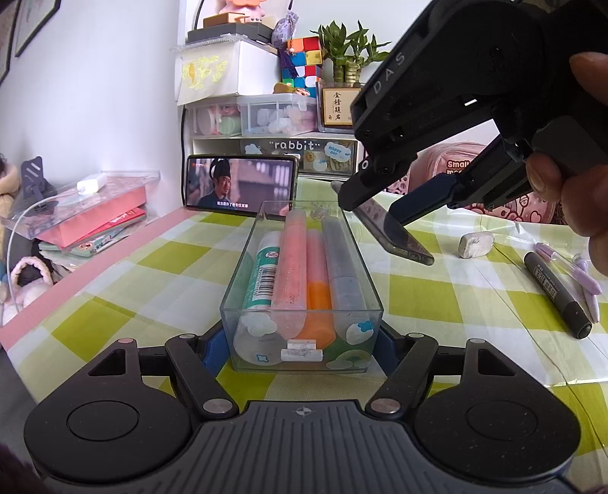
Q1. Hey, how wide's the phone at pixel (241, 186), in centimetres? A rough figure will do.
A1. 7

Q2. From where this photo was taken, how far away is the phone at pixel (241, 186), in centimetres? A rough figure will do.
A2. 33

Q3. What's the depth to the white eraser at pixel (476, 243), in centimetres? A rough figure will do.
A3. 24

